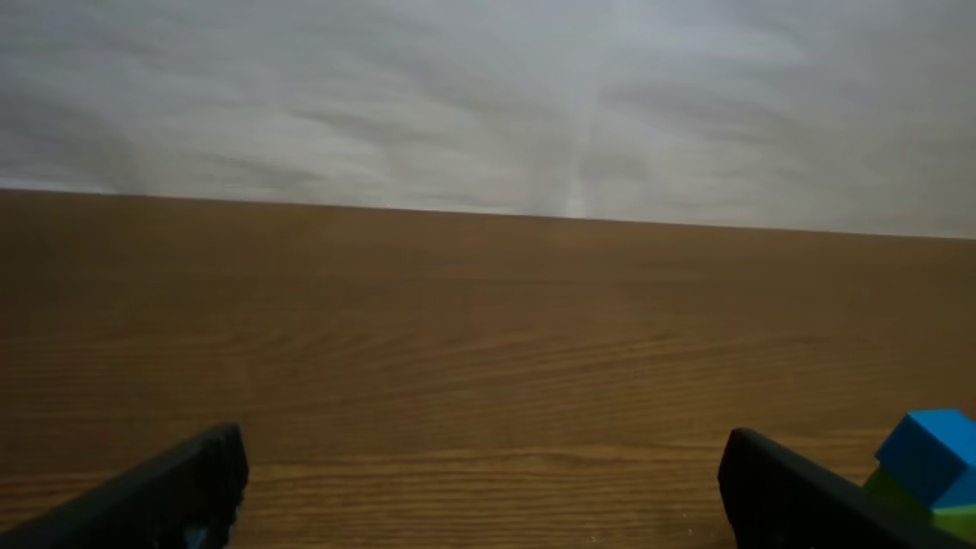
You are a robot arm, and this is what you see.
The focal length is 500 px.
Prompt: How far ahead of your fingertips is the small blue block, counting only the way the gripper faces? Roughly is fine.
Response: Around 99 mm

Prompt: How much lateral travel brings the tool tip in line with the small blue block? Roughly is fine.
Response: Right by 190 mm

